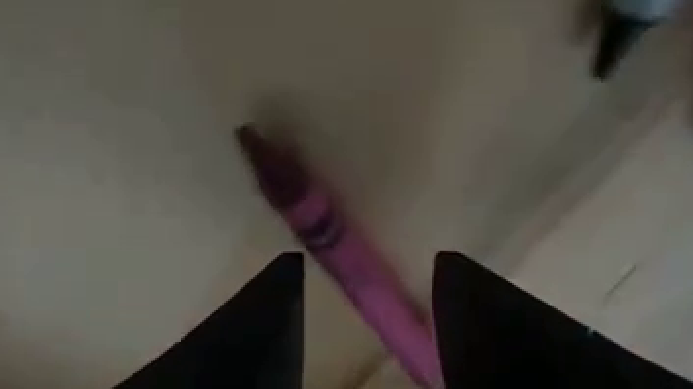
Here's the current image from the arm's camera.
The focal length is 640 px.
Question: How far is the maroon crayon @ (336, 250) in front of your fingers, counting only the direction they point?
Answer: 6 mm

